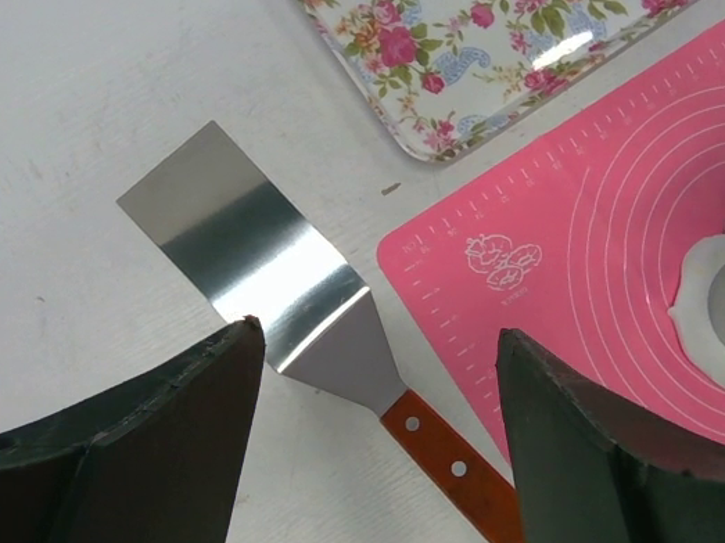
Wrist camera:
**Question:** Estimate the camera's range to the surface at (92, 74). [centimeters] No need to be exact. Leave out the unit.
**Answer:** 35

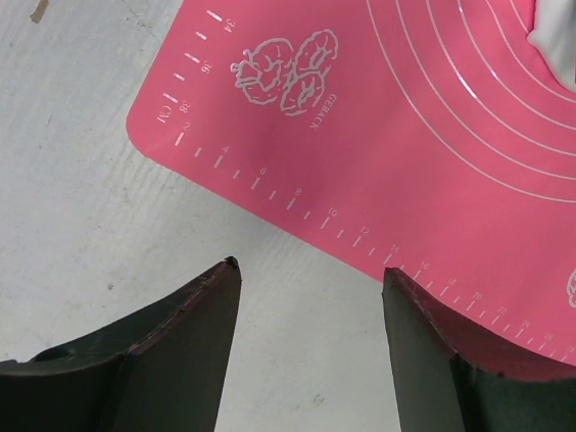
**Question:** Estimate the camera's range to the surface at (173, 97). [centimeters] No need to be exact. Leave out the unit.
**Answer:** 19

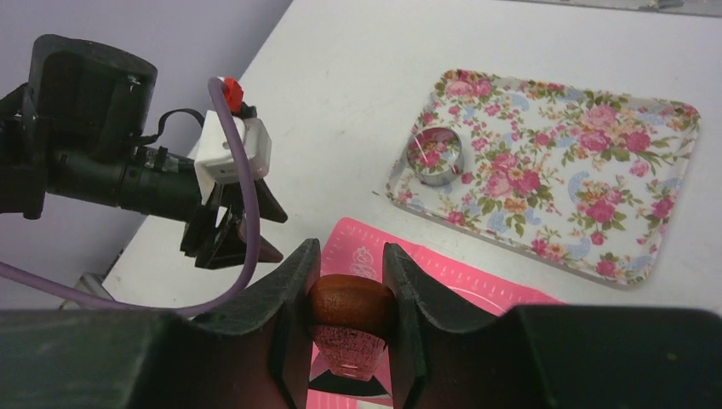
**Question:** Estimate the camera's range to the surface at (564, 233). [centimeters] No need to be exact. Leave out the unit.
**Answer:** 39

